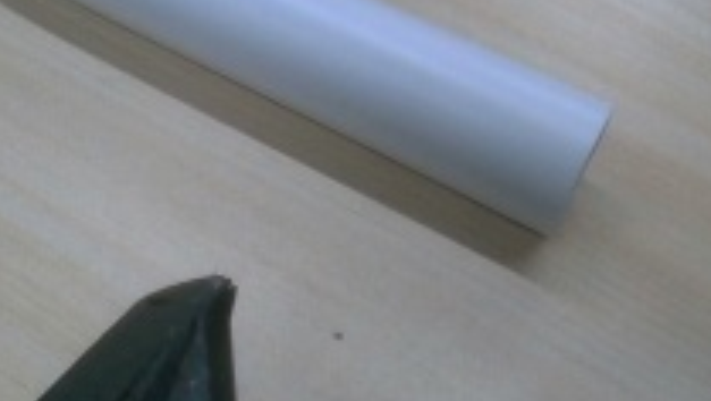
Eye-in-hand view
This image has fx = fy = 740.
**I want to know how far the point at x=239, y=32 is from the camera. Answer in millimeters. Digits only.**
146

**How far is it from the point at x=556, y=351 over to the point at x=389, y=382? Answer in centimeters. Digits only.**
3.2

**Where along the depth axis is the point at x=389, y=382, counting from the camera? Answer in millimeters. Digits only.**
132

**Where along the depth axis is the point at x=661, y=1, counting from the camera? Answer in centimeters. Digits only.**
18.6

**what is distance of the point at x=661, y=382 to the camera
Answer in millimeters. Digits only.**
133

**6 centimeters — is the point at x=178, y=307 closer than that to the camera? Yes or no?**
no

